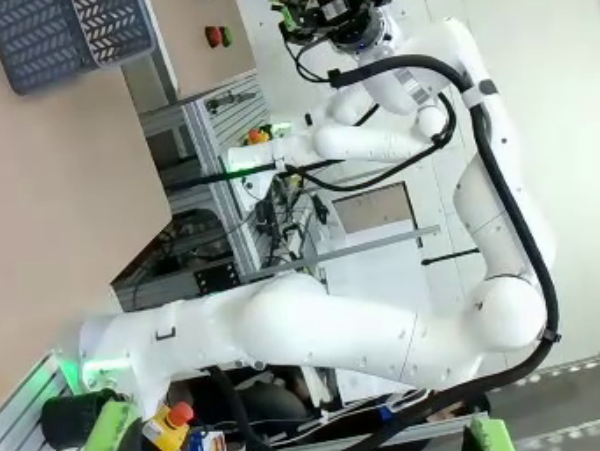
What depth would a depth sensor at the camera report for the spot at column 14, row 248 in m? Answer in JSON.

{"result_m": 0.68}

What depth would a depth sensor at the camera report for the spot at column 118, row 160 in m? Answer in JSON.

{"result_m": 0.98}

What depth would a depth sensor at the camera report for the spot at column 242, row 71 in m? Answer in JSON.

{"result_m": 2.17}

What depth would a depth sensor at the camera report for the spot at column 274, row 202 in m? Answer in JSON.

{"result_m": 2.08}

What depth would a depth sensor at the camera report for the spot at column 342, row 225 in m? Answer in JSON.

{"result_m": 2.33}

What depth would a depth sensor at the camera report for the spot at column 355, row 265 in m? Answer in JSON.

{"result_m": 2.05}

Estimate depth: the spot at column 2, row 290. Measure in m. Answer in JSON.

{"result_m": 0.64}

